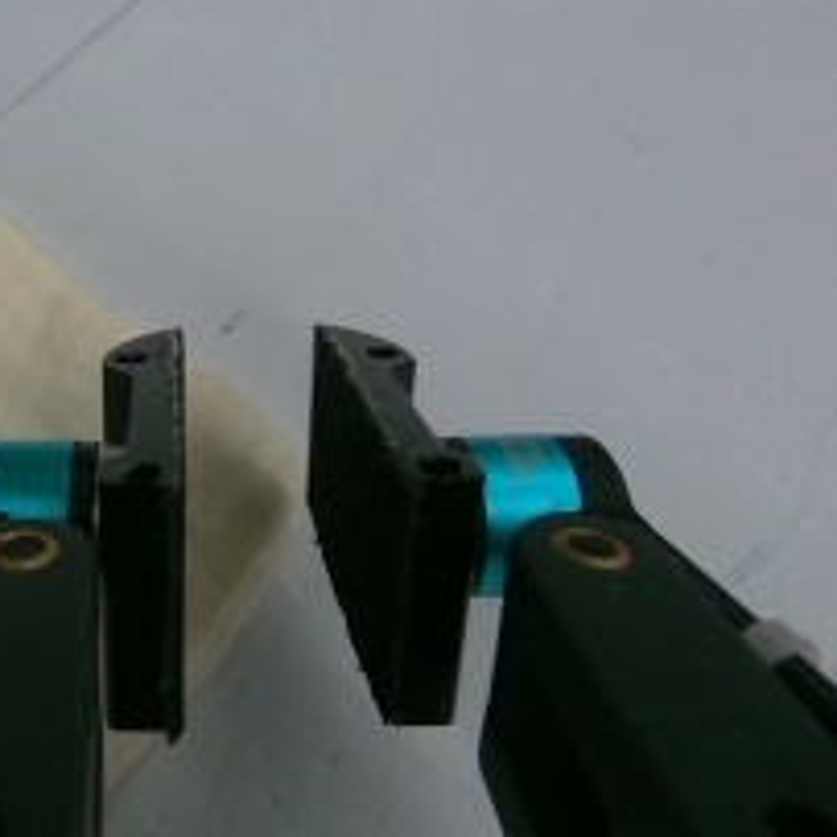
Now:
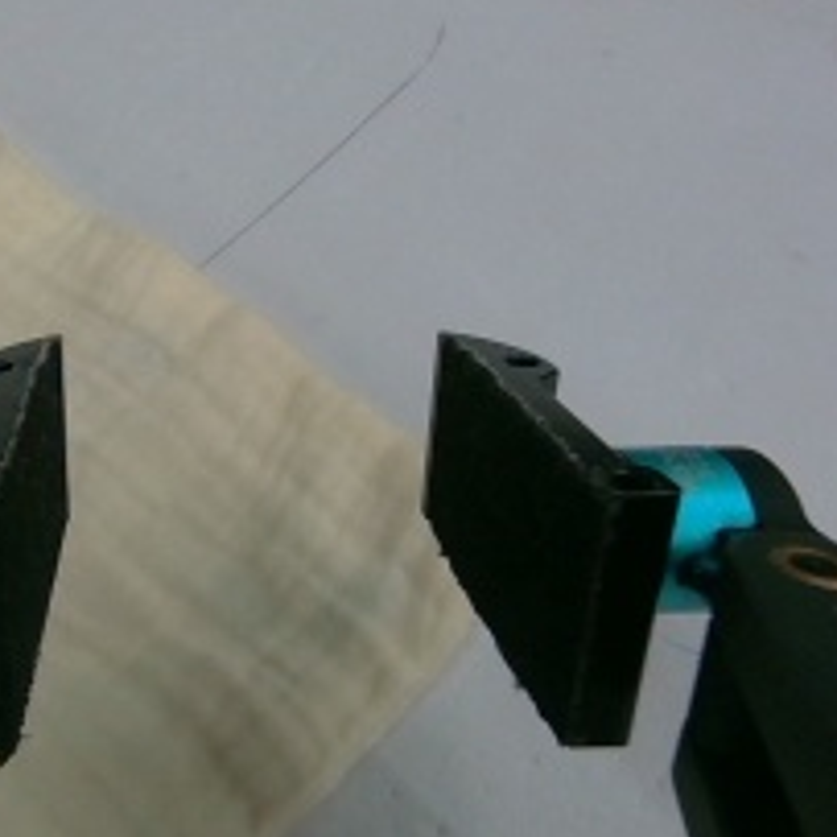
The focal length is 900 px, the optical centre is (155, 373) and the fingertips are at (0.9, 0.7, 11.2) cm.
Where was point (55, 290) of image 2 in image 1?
out of view
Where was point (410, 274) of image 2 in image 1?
[202, 168]
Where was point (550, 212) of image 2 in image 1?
[366, 95]
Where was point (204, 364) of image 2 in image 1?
out of view
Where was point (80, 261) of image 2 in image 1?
out of view
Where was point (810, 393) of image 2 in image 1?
[648, 299]
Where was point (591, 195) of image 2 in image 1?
[413, 75]
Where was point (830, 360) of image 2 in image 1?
[669, 261]
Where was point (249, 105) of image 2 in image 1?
out of view
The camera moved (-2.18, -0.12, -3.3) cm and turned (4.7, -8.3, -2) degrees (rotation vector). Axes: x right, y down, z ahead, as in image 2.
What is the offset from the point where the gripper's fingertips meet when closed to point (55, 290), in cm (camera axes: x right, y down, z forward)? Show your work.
Same point in image 1: out of view, so can't triangulate
Depth by eye ≈ 18.5 cm
Right of the camera = (x − centre x) × depth / focal length = (55 − 155) × 18.5 / 900 = -2.1 cm
Down from the camera = (y − centre y) × depth / focal length = (290 − 373) × 18.5 / 900 = -1.7 cm
Offset = (right, down, depth) − fingertips = (-2.1, -1.7, 18.5) − (0.9, 0.7, 11.2) = (-3.0, -2.4, 7.3) cm
Between the fingers? no
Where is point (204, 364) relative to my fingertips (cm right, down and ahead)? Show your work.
Same point in image 1: out of view, so can't triangulate
Depth by eye ≈ 17.1 cm
Right of the camera = (x − centre x) × depth / focal length = (204 − 155) × 17.1 / 900 = 0.9 cm
Down from the camera = (y − centre y) × depth / focal length = (364 − 373) × 17.1 / 900 = -0.2 cm
Offset = (right, down, depth) − fingertips = (0.9, -0.2, 17.1) − (0.9, 0.7, 11.2) = (0.0, -0.9, 5.9) cm
Between the fingers? no
